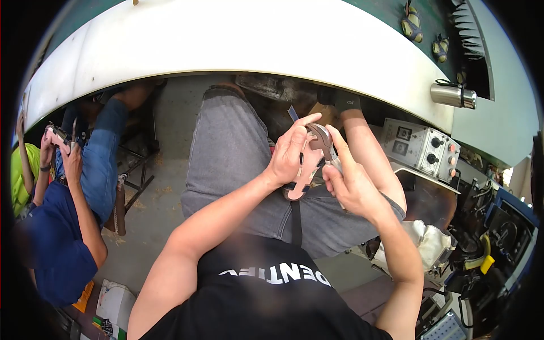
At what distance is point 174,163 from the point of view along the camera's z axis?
1.013 m

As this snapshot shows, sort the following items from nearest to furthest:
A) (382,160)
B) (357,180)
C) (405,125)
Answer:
(357,180), (382,160), (405,125)

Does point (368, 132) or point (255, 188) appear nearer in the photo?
point (255, 188)

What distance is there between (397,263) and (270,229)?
283mm

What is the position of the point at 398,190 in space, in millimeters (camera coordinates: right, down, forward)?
(333, 44, 402)

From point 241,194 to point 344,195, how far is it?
0.580 feet

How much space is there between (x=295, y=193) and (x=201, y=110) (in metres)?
0.285

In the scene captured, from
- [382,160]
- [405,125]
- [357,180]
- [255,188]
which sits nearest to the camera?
[357,180]

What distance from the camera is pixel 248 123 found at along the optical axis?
1.219 feet

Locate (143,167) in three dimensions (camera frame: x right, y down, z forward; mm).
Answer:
(-753, -43, 760)

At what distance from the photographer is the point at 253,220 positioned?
364 mm

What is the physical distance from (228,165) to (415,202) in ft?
2.293

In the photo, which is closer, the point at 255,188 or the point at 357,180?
the point at 357,180

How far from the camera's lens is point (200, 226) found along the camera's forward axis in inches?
11.13

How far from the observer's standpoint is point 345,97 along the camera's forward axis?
1.636 feet

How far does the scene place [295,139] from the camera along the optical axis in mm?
289

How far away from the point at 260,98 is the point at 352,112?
65.0 centimetres

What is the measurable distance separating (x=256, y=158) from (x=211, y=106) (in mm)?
158

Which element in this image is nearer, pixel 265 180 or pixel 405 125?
pixel 265 180

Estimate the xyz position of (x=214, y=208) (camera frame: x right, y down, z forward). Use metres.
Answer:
(-0.118, 0.062, 0.303)

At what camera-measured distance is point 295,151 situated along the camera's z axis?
0.290 m

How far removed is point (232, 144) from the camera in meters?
0.370

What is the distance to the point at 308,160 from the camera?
325mm
